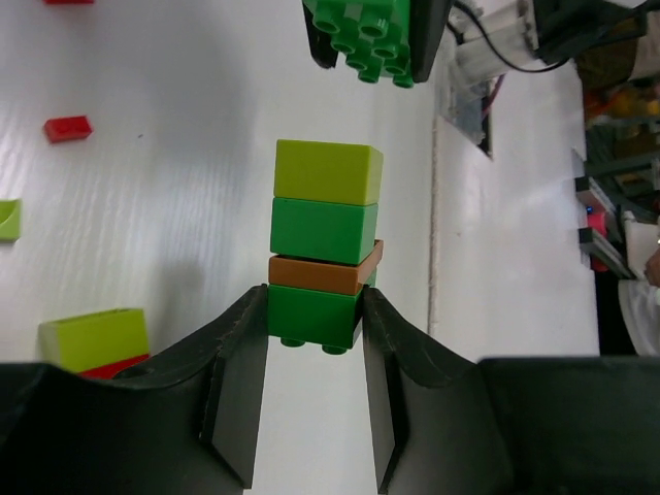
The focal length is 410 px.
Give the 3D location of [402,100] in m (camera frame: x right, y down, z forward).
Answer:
(0.066, -0.142, 0.389)

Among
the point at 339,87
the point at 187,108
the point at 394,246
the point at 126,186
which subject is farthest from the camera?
the point at 394,246

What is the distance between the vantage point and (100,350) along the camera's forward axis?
0.16 m

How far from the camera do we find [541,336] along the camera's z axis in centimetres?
57.3

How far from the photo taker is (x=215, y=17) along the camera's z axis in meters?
0.25

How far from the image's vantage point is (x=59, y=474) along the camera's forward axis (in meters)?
0.04

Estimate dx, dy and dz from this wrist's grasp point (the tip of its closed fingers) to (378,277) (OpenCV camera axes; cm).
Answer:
(4.4, 0.6, 18.3)

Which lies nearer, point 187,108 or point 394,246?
point 187,108

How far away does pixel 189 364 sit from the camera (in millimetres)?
80

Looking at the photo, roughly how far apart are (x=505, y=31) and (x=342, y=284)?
409 millimetres

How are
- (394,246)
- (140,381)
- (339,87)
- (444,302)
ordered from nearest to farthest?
(140,381) < (339,87) < (394,246) < (444,302)

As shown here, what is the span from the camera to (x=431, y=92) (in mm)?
431

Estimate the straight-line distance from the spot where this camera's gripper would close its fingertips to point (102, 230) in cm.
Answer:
11.4

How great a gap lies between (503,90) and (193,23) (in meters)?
0.48

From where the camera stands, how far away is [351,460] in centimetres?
28.7

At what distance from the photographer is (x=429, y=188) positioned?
1.332 ft

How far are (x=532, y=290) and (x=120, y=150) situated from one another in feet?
1.79

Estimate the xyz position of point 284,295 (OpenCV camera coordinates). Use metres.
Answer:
(-0.017, 0.016, 0.140)

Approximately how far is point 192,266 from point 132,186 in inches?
2.01

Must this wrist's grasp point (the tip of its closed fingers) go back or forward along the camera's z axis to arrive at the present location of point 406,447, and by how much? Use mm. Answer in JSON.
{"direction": "back", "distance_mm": 89}

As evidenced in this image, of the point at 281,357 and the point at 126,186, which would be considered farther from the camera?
the point at 281,357

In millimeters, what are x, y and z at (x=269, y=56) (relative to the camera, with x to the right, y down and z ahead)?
(-44, -131, 276)

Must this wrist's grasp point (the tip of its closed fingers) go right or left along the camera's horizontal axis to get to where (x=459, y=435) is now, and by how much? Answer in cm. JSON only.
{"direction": "right", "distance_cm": 2.1}

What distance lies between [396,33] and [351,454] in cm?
26.9

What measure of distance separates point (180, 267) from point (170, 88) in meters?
0.10

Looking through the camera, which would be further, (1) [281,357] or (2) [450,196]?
(2) [450,196]

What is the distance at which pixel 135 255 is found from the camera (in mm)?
199
